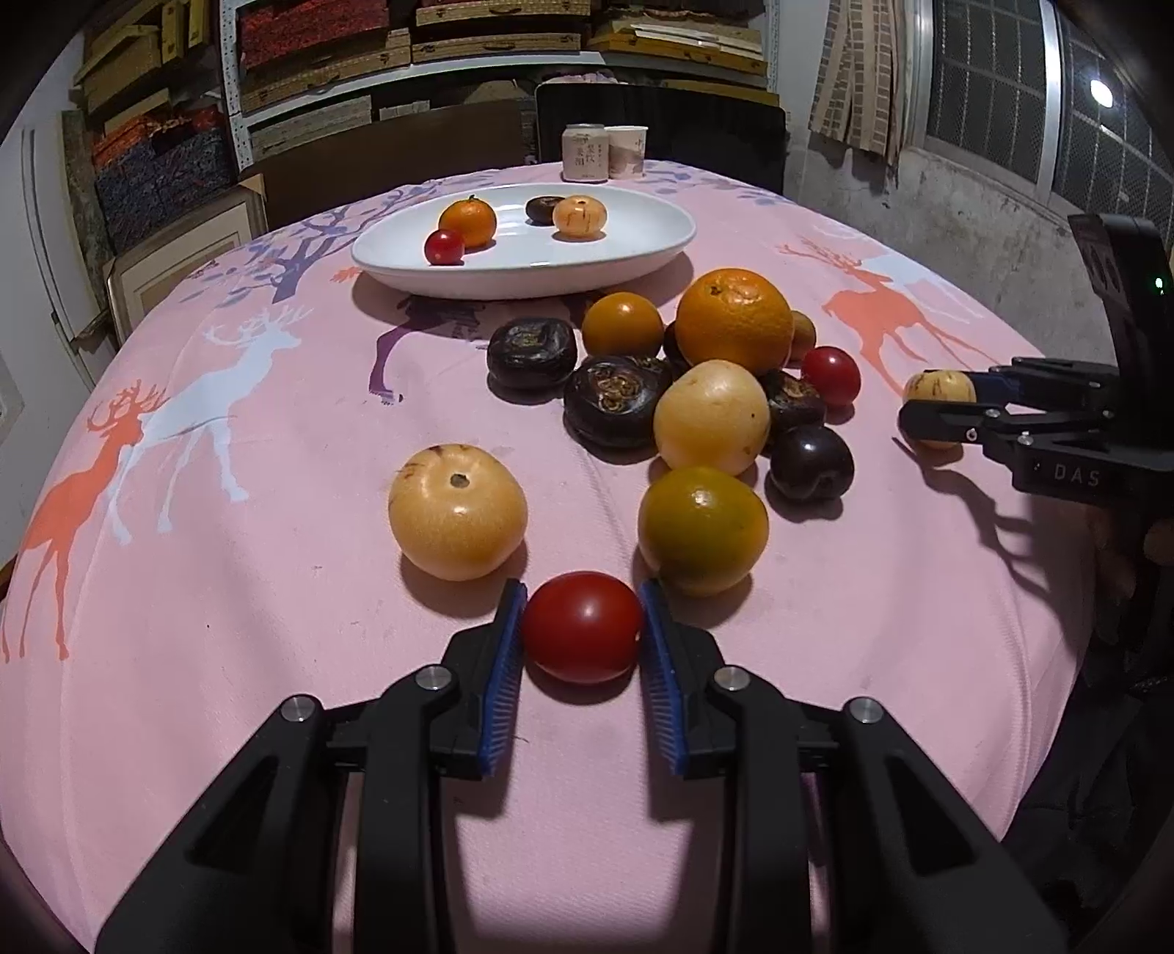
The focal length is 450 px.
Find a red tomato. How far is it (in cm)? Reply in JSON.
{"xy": [581, 626], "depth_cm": 9.9}
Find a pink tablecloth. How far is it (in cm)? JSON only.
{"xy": [221, 588], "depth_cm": 12.1}
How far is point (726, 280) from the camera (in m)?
0.152
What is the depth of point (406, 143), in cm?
99.3
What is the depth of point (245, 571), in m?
0.127
